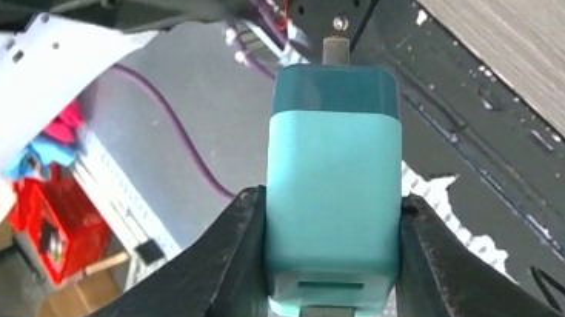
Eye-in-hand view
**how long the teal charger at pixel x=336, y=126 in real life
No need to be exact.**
5 centimetres

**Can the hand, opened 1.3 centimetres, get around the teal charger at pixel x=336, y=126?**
No

